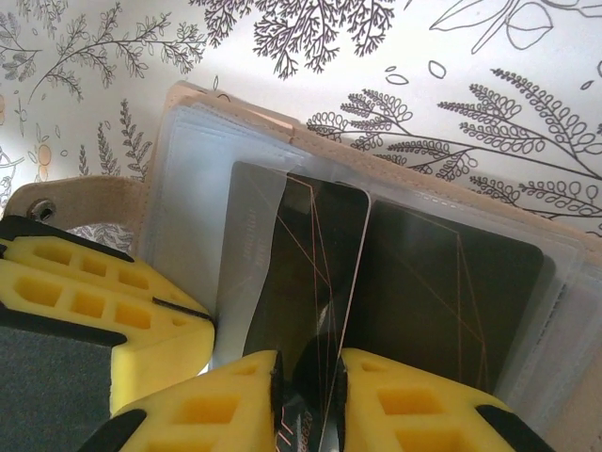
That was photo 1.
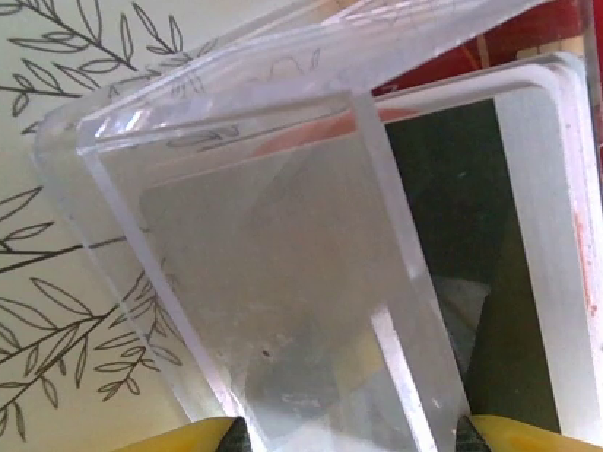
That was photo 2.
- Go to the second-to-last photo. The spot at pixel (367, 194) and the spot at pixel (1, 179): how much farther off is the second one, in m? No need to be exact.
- 0.13 m
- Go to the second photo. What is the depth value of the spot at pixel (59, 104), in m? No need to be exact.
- 0.08 m
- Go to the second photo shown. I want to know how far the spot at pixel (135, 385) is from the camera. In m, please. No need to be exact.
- 0.09 m
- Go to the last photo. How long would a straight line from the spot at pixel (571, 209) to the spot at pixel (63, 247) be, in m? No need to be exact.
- 0.07 m
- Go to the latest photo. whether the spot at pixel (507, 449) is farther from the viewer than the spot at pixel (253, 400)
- no
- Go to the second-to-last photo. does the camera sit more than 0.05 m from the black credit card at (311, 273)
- yes
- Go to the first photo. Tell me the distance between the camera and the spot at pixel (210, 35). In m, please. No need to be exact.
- 0.13 m
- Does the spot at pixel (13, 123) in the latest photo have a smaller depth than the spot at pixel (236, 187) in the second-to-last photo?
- yes
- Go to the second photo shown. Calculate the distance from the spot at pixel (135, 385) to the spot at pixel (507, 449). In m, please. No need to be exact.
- 0.06 m
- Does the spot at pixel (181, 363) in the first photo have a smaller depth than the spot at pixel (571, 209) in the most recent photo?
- no
